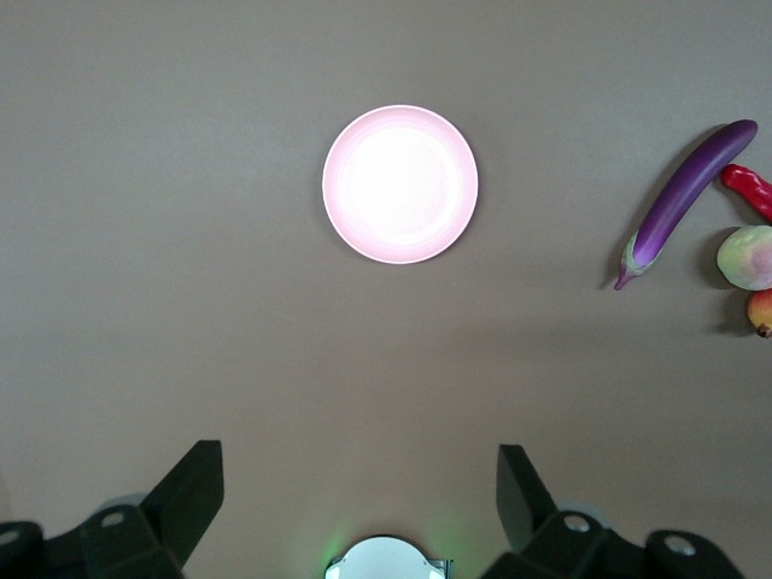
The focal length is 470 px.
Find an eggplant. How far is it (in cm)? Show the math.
Location: (688, 199)
Edges: (663, 188), (687, 207)
Apparent span = √((687 − 663)² + (207 − 188)²) = 31 px
True span ≈ 3.7 cm
Distance from the camera = focal length × true span / apparent span = 470 × 3.7 / 31 = 56.1 cm
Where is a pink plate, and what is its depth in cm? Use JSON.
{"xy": [399, 183], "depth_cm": 61.1}
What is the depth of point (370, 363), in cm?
67.1
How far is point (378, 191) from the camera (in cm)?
61.3
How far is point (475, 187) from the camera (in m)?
0.59
